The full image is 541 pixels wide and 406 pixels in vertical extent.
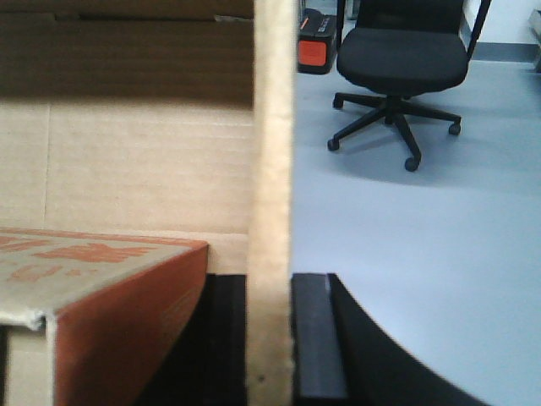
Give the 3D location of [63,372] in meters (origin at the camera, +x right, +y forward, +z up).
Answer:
(-0.070, 0.142, -0.061)

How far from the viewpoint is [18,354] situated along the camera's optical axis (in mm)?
157

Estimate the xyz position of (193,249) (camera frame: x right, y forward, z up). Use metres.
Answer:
(-0.044, 0.241, -0.034)

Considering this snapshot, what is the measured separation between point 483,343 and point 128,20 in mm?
1147

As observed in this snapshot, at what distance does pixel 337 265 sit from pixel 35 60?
1.126 m

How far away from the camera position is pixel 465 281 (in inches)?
47.18

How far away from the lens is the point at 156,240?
0.826 ft

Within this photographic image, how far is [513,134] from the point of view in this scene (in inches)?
66.57

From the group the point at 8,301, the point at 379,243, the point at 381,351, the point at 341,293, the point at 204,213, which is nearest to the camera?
the point at 381,351

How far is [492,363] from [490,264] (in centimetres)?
31.6

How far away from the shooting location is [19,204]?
0.904 feet

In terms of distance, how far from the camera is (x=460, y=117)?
1.668 metres

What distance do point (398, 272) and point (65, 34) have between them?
114.6cm

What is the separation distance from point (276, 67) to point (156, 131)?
0.185 metres

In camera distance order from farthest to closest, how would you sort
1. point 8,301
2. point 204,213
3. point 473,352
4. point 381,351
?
point 473,352
point 204,213
point 8,301
point 381,351

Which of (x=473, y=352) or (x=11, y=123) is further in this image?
(x=473, y=352)

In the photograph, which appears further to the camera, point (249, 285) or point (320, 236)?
point (320, 236)

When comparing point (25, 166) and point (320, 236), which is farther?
point (320, 236)

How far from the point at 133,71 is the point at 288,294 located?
0.227 meters

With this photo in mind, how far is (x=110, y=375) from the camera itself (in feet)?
0.580

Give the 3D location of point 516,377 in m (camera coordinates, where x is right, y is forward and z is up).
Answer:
(0.622, 1.068, -0.475)

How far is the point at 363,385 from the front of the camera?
64 millimetres

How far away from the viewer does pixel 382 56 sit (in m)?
1.415
